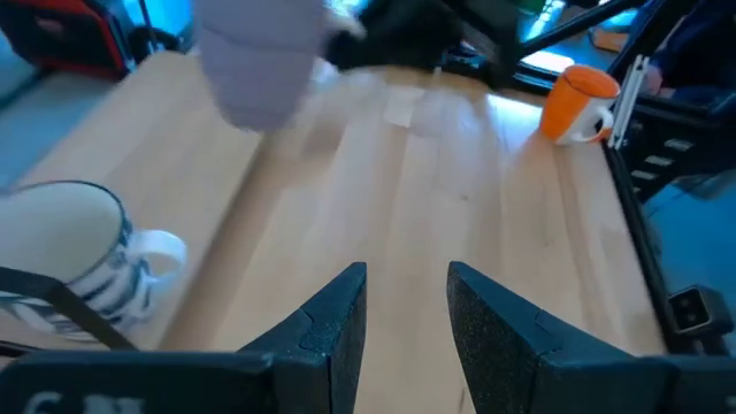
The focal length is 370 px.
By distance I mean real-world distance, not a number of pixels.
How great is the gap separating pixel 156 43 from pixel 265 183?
0.314m

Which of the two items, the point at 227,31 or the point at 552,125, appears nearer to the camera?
the point at 227,31

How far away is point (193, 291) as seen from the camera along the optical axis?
0.367 m

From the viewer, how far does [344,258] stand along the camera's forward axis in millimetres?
417

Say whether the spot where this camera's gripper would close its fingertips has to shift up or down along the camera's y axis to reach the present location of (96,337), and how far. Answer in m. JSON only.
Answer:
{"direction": "down", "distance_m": 0.055}

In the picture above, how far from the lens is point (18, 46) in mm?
1699

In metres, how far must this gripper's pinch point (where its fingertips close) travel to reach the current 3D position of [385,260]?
0.318

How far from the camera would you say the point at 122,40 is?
167.1cm

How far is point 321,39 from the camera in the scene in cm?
24.2

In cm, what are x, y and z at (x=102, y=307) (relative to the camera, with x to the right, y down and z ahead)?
(-16.7, 6.0, 23.0)

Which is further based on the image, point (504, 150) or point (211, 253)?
point (504, 150)

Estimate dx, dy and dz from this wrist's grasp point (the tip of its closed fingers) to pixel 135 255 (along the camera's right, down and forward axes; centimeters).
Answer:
(-16.0, 0.9, 12.4)

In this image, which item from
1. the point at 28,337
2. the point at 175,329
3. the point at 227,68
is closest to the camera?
the point at 227,68

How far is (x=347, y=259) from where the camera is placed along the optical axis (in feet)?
1.368

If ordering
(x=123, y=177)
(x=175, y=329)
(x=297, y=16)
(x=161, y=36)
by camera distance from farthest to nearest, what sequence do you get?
(x=161, y=36) → (x=123, y=177) → (x=175, y=329) → (x=297, y=16)

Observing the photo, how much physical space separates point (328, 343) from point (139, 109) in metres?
0.493

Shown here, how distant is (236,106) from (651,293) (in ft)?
1.695

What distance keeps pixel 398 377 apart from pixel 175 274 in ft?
0.708

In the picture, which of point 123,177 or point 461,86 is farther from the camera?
point 461,86

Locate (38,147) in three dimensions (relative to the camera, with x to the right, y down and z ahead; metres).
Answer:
(-1.330, -0.252, 1.470)

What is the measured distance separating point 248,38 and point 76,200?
15.2 centimetres

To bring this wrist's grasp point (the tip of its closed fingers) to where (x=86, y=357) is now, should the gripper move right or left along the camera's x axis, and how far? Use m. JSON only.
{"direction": "left", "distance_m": 0.037}

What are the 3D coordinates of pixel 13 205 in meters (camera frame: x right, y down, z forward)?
(-0.220, -0.003, 0.226)

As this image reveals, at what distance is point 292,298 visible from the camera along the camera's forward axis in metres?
0.379

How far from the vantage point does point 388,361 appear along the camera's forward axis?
355mm

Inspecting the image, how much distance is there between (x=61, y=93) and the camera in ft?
5.512

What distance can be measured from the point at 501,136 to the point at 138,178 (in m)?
0.512
